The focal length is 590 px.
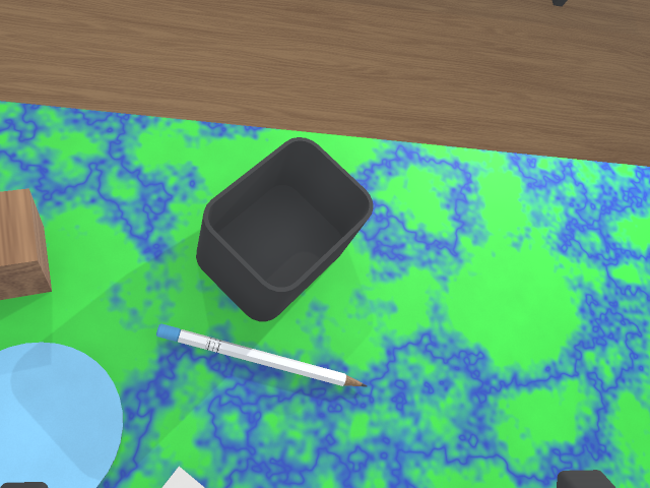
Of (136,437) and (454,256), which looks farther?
(454,256)

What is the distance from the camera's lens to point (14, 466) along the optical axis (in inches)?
12.84

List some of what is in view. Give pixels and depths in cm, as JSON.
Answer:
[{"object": "bin", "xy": [280, 227], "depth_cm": 43.2}, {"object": "coaster", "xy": [28, 421], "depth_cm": 33.7}, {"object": "pencil", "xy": [255, 356], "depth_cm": 38.4}]

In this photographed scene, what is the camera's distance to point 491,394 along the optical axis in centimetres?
42.7

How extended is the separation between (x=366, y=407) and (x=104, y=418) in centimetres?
16.8

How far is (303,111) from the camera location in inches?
64.86

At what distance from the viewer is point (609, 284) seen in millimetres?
496

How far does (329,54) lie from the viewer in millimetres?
1757

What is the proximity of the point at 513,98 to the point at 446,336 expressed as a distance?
1627 mm

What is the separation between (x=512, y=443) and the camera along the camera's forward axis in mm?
416

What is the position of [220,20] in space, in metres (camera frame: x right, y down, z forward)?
(-0.303, -0.649, 1.698)

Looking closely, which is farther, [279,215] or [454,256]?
[454,256]

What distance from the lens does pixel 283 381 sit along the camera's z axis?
0.39 m

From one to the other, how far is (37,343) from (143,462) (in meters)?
0.10

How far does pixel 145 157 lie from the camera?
42.8cm

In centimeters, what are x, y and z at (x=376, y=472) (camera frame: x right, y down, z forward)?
(3.3, 14.8, 38.3)

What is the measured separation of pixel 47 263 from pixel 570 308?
0.39m
